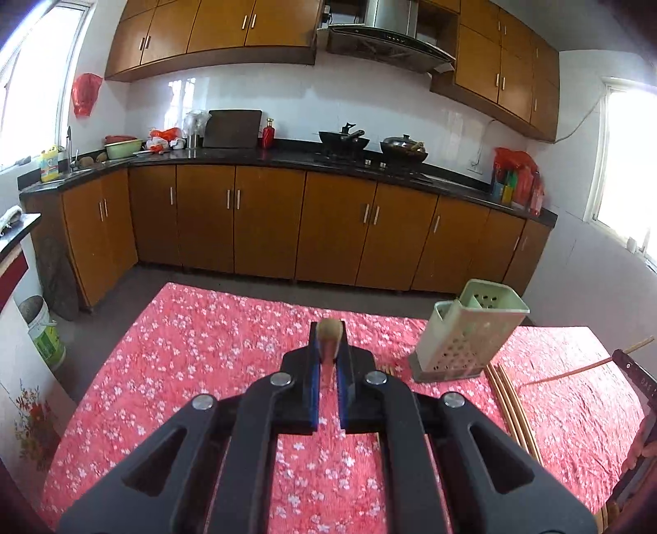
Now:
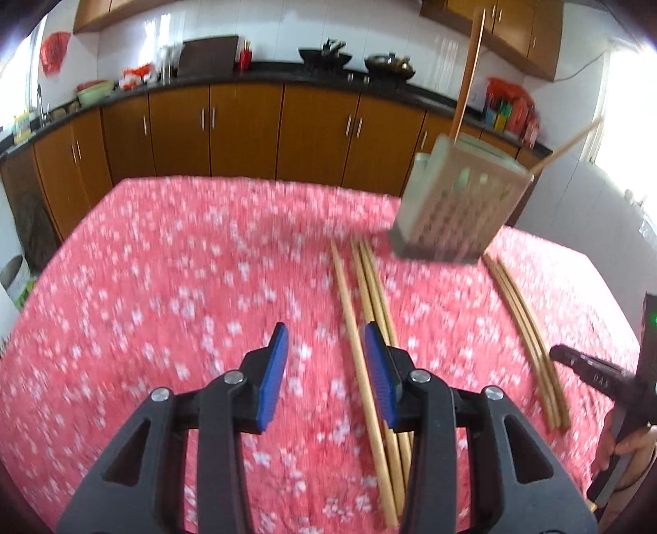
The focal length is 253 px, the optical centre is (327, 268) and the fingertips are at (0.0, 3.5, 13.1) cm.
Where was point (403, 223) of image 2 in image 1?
[421, 358]
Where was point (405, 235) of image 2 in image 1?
[423, 368]
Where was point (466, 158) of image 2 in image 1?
[473, 315]
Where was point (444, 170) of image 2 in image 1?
[456, 325]
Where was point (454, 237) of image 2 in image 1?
[461, 363]
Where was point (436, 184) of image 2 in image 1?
[449, 334]
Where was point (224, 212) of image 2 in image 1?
[274, 341]
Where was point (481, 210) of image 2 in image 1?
[484, 343]
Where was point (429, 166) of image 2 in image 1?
[445, 319]
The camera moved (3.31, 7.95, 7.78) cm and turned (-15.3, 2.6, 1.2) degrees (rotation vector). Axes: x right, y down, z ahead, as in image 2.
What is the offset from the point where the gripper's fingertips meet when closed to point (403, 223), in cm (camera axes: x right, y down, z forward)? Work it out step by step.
Same point in image 1: (421, 358)
Lens distortion: too large to triangulate
Depth ≈ 27.1 cm
Right of the camera ≈ 8.5 cm
Down from the camera ≈ -5.0 cm
From the fingertips = (right, down, depth) - fingertips = (8.5, -5.0, 27.1) - (0.0, 3.5, 13.1) = (8.5, -8.5, 14.0) cm
Between the fingers? no
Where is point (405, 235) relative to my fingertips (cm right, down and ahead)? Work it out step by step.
Same point in image 1: (423, 368)
Lens distortion: too large to triangulate
Depth ≈ 26.4 cm
Right of the camera ≈ 8.5 cm
Down from the camera ≈ -3.5 cm
From the fingertips = (right, down, depth) - fingertips = (8.5, -3.5, 26.4) - (0.0, 3.5, 13.1) = (8.5, -7.0, 13.3) cm
Between the fingers? no
